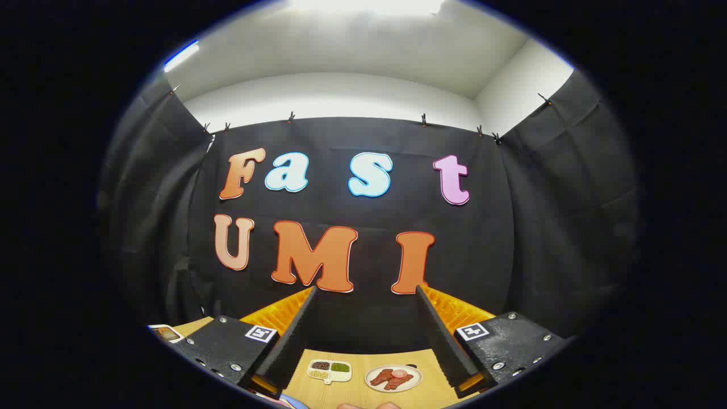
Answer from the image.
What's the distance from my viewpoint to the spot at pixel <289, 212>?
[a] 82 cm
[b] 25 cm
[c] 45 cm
a

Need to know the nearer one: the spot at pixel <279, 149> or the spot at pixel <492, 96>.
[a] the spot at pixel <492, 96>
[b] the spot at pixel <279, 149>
b

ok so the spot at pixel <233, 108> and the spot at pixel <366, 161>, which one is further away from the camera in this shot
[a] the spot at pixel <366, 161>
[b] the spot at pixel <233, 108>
b

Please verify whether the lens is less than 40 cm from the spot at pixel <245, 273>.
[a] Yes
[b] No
b

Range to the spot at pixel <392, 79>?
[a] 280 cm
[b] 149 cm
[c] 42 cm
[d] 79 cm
b

